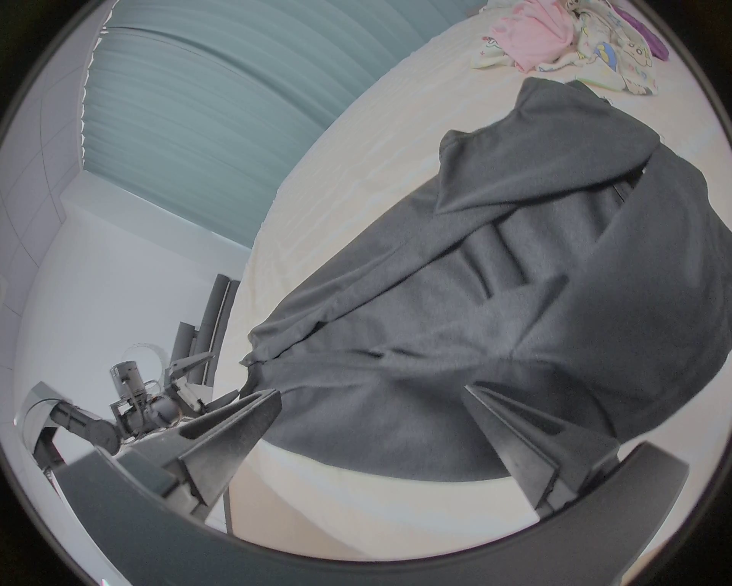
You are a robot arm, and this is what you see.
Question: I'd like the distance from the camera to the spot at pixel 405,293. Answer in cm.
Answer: 15.5

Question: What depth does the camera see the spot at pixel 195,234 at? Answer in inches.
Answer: 69.2

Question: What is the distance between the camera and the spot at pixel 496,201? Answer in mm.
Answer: 109

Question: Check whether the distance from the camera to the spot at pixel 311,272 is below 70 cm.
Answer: yes

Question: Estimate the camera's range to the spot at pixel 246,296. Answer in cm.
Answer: 62.0

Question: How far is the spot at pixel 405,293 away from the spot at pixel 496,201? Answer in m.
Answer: 0.094

